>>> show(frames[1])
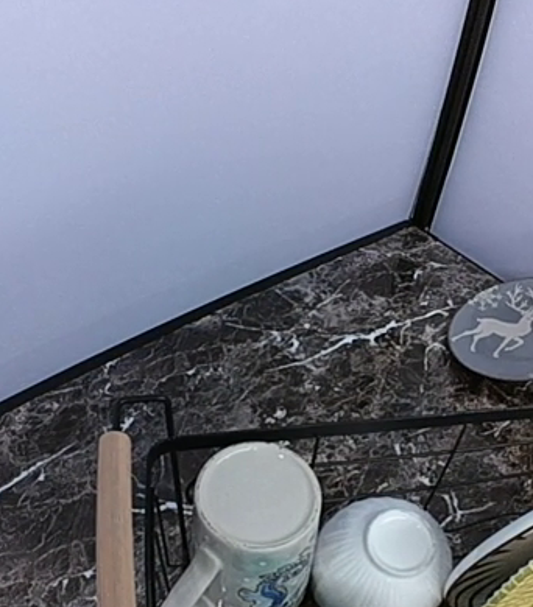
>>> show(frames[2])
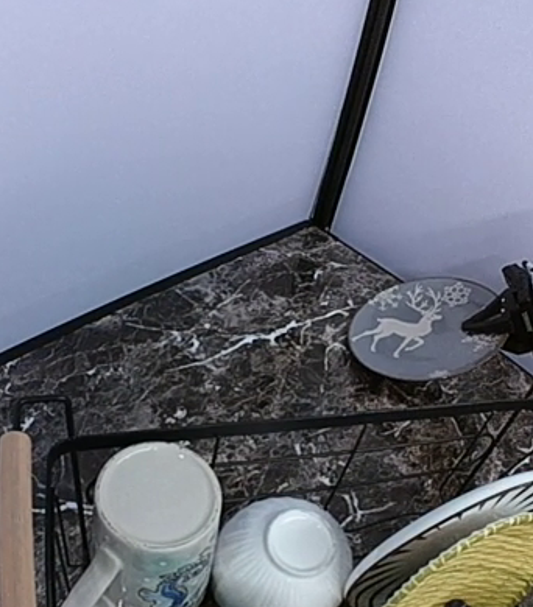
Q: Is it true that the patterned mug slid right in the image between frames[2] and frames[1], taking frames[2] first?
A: yes
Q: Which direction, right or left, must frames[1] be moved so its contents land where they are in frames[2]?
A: left
